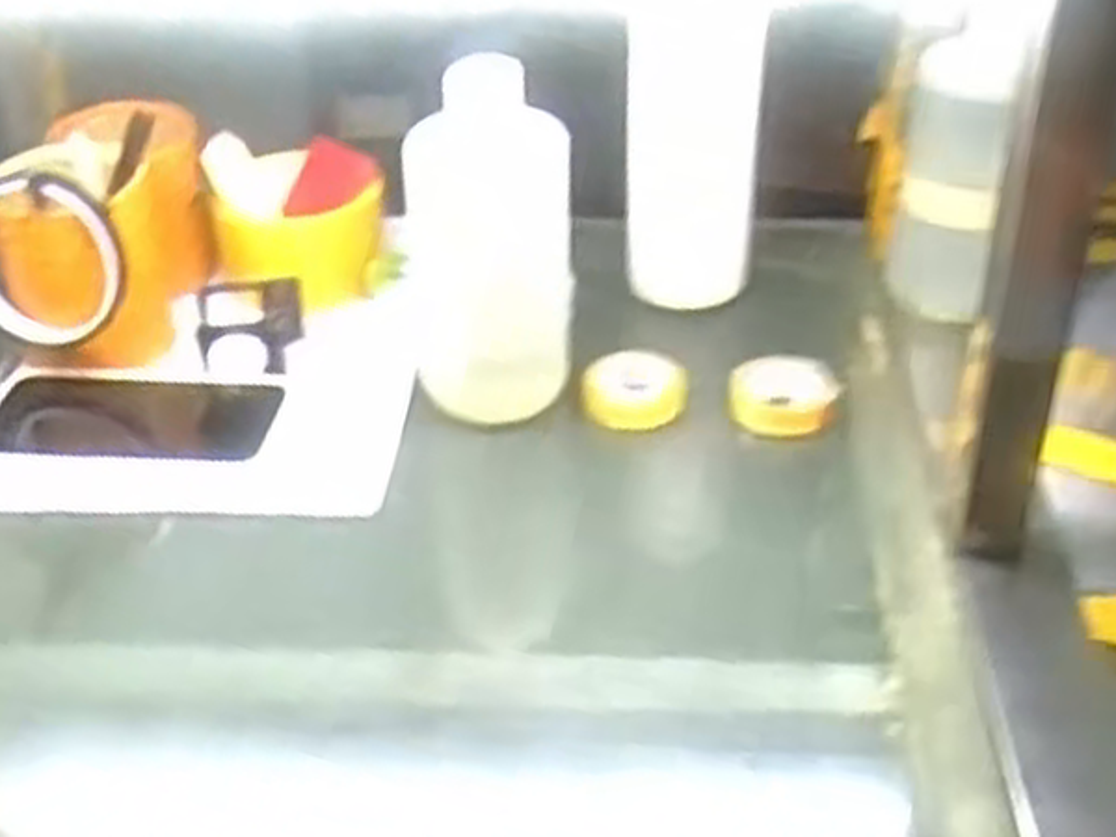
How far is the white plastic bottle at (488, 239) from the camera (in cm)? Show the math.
Endpoints: (483, 53), (495, 425)
Actual span ~ 17.9 cm
Span in pixels = sqrt((495 - 483)**2 + (425 - 53)**2) = 372 px
Focal length ~ 1470 px
Depth = focal length * actual span / span in pixels = 1470 * 17.9 / 372 = 70.7 cm
